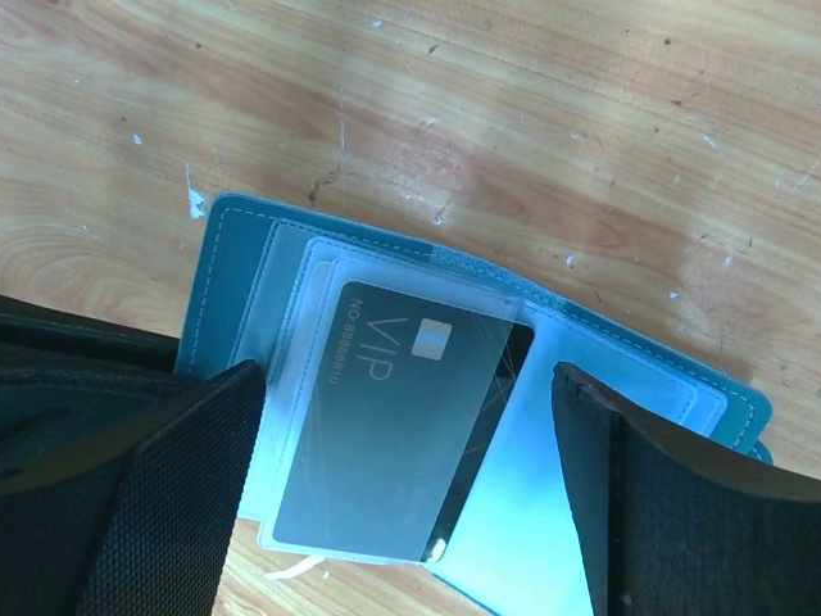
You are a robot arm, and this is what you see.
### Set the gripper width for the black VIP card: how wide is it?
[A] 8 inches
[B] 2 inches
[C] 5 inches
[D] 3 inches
B

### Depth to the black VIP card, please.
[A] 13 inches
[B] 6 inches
B

